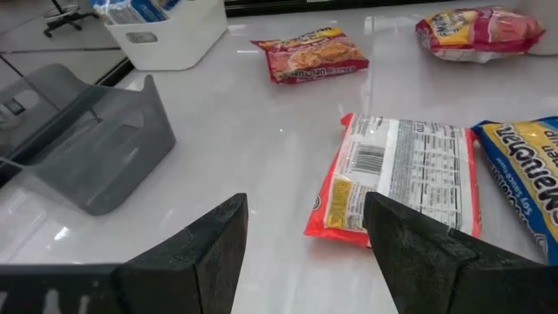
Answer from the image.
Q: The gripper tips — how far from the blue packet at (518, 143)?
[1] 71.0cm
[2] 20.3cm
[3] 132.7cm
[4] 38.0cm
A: [2]
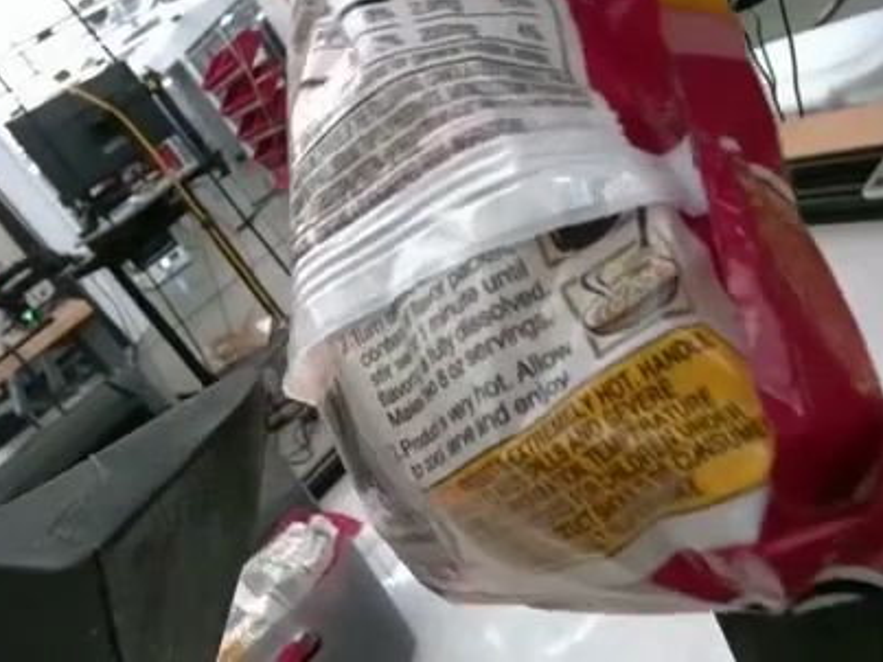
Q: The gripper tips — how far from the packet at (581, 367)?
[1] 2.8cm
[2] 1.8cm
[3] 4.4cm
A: [3]
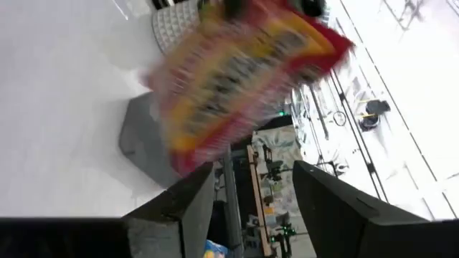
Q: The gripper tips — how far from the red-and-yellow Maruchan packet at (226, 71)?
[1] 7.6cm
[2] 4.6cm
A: [1]
